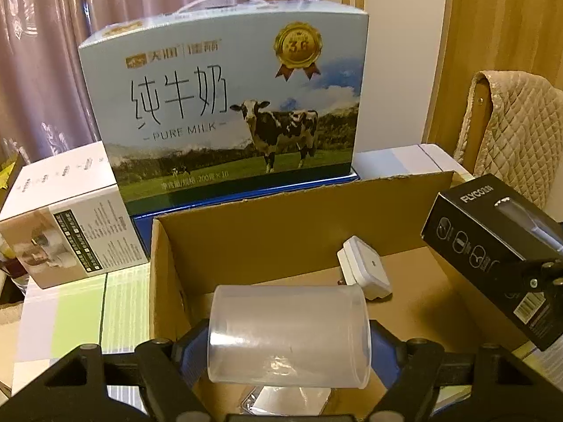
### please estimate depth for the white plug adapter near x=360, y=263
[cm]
It's 34.5 centimetres away.

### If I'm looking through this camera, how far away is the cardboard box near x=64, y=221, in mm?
Close to 317 millimetres.

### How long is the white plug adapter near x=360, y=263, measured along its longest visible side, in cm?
I'd put the white plug adapter near x=360, y=263 at 7.3 centimetres.

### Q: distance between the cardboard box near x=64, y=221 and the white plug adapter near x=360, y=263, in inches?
13.3 inches

